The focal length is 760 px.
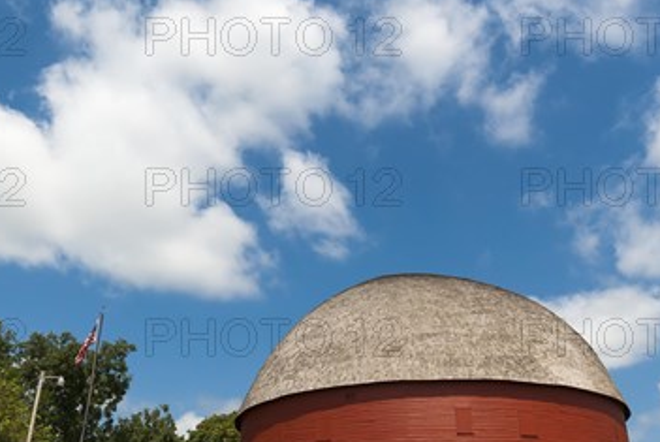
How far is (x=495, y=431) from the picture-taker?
3008 cm

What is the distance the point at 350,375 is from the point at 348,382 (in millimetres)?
435

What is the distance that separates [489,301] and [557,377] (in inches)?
198

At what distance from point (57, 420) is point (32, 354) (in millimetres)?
4737

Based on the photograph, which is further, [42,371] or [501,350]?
[42,371]

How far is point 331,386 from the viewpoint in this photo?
105 feet

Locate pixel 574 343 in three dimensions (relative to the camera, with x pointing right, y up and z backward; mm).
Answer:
(11566, -5829, -35935)

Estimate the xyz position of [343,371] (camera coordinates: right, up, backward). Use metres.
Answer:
(0.57, -6.44, -32.28)

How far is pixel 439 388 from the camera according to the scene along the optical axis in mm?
30604

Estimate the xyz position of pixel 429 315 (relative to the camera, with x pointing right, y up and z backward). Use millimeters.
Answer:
(4461, -4250, -33999)

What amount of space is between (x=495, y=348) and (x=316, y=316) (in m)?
9.52

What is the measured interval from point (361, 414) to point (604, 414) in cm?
1114

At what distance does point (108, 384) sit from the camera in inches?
2075

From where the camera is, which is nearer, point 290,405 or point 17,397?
point 290,405

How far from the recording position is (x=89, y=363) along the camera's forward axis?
52.2 metres

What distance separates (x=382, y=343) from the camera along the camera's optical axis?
32.8 metres

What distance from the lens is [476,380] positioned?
1206 inches

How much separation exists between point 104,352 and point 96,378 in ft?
6.15

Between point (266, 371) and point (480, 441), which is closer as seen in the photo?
point (480, 441)

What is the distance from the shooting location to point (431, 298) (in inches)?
1396

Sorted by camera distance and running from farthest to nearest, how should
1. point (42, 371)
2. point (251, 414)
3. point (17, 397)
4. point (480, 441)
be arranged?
1. point (42, 371)
2. point (17, 397)
3. point (251, 414)
4. point (480, 441)

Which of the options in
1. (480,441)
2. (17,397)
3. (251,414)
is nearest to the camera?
(480,441)

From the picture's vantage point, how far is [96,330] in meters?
36.5
